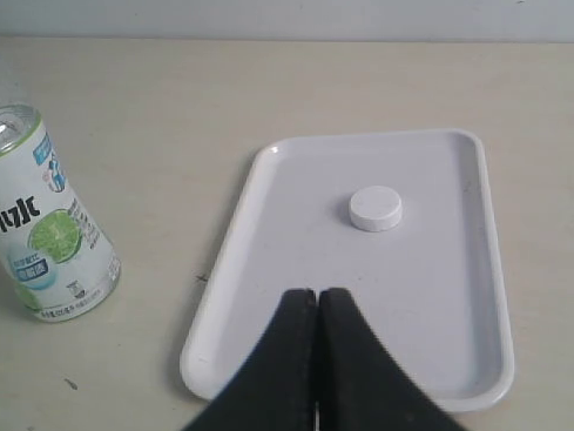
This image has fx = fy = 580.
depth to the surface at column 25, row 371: 16 inches.
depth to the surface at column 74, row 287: 16 inches.
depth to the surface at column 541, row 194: 17 inches.
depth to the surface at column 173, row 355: 15 inches.
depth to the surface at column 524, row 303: 14 inches.
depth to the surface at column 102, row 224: 20 inches.
